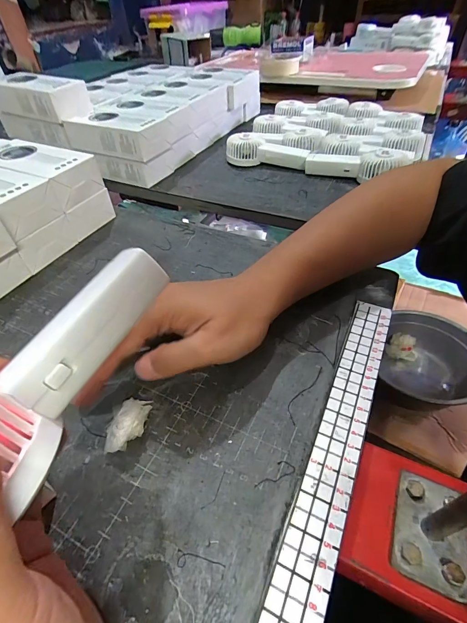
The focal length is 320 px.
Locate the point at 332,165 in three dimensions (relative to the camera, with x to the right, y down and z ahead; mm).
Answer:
(145, -215, 475)

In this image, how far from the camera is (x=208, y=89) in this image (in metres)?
0.583

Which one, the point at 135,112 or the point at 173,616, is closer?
the point at 173,616

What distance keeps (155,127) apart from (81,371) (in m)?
0.433

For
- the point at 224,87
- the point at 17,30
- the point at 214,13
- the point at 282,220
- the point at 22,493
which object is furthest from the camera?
the point at 17,30

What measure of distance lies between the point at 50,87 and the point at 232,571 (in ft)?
1.987

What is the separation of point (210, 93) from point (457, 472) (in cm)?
79.5

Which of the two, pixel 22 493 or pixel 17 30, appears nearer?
pixel 22 493

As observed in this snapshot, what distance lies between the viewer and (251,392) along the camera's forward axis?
0.822ft

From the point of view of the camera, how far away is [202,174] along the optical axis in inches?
20.20

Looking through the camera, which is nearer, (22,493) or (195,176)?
(22,493)

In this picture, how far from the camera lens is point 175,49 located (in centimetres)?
117.5

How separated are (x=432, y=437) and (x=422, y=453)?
0.043m

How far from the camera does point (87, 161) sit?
0.380m

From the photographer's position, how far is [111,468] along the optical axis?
21.5 cm

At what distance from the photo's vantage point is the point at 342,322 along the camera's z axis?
293mm

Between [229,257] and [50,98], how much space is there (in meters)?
0.367

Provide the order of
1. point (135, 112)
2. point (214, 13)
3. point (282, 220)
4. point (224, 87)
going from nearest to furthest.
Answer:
1. point (282, 220)
2. point (135, 112)
3. point (224, 87)
4. point (214, 13)

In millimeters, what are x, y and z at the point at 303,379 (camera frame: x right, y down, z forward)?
(55, 54, 255)

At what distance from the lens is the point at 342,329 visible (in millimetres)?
288

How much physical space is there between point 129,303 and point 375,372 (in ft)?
0.659

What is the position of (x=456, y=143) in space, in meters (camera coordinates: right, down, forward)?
(1.188, -0.894, 1.726)

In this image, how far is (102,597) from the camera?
171 millimetres
